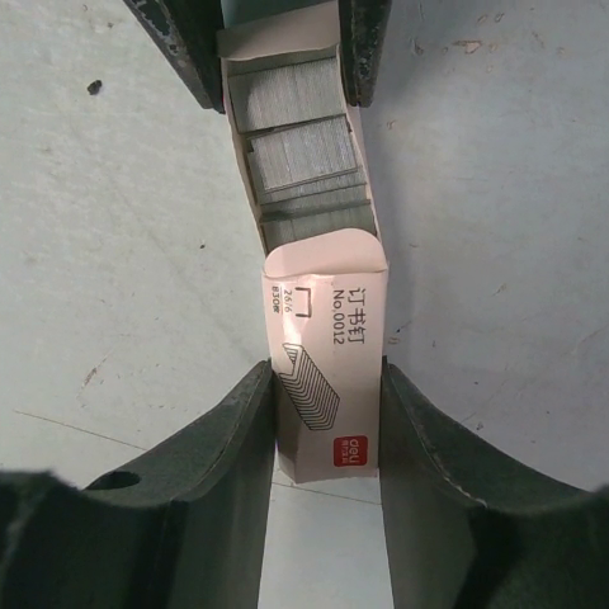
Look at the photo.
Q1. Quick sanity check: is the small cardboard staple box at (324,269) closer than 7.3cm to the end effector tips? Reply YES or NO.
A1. YES.

